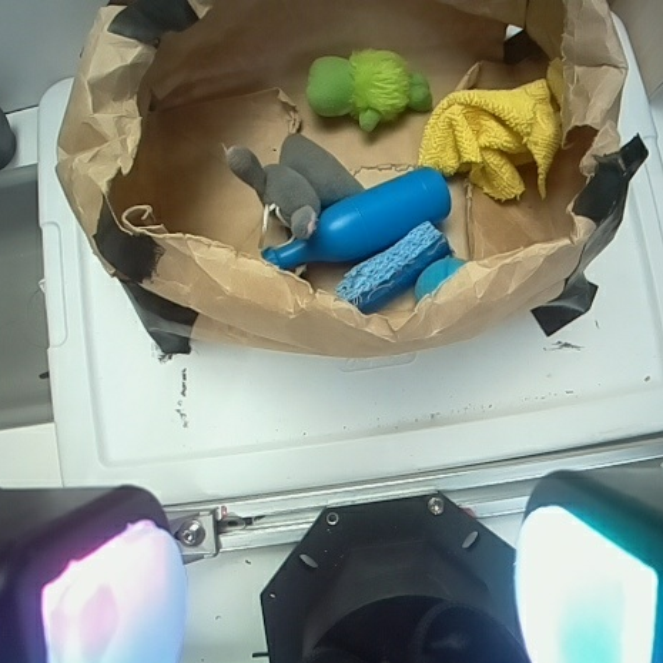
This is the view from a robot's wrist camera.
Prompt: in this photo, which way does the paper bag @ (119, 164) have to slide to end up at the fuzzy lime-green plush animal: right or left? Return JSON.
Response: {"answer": "right"}

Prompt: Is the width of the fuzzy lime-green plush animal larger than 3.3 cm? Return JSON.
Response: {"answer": true}

